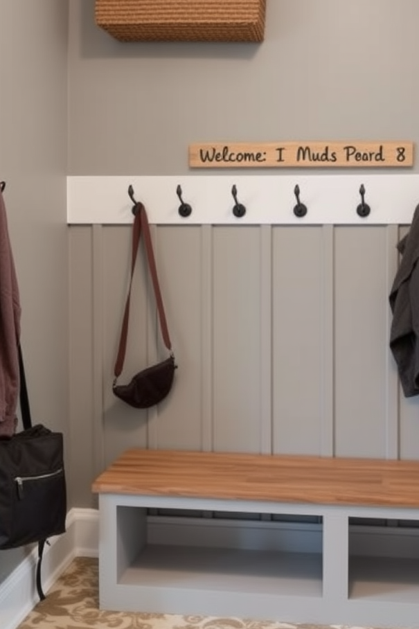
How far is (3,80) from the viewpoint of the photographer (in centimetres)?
237

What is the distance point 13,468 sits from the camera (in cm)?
222

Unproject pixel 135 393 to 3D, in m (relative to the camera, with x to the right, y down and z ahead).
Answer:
(-0.26, 0.27, 2.82)

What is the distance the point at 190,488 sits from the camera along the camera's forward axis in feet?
8.26

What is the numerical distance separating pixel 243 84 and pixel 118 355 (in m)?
1.06

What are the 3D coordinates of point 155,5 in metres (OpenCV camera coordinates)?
(-0.18, -1.02, 2.59)

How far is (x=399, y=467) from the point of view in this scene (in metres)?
2.70

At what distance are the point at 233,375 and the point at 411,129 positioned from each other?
106cm

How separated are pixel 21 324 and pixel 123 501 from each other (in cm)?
64

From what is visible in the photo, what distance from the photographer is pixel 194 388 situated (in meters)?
2.90

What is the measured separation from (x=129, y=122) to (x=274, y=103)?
20.8 inches

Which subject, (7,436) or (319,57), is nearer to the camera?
(7,436)

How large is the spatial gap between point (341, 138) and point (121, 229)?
2.80 feet

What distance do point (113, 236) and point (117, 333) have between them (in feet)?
1.16

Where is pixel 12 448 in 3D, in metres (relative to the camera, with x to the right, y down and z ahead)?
(-0.54, 0.36, 2.24)

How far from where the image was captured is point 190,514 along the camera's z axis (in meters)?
2.98

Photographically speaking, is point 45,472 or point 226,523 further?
point 226,523

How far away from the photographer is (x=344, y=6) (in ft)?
8.83

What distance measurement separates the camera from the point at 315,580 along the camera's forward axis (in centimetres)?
264

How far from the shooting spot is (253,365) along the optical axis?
112 inches

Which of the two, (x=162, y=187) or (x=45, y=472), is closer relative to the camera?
(x=45, y=472)
